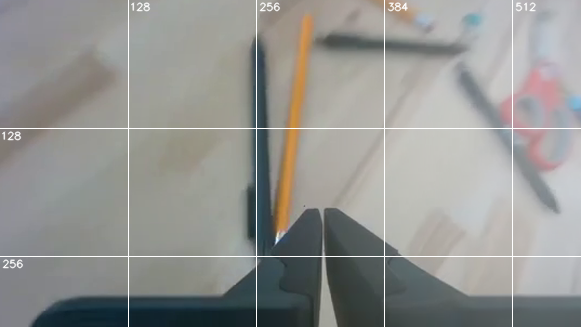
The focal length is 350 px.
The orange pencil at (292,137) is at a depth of 8.4 inches.
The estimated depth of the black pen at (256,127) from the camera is 8.1 inches.
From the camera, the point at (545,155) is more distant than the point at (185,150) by 3.7 inches.
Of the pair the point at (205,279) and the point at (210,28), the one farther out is the point at (210,28).
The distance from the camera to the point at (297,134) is 8.5 inches.
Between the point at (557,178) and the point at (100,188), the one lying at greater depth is the point at (557,178).
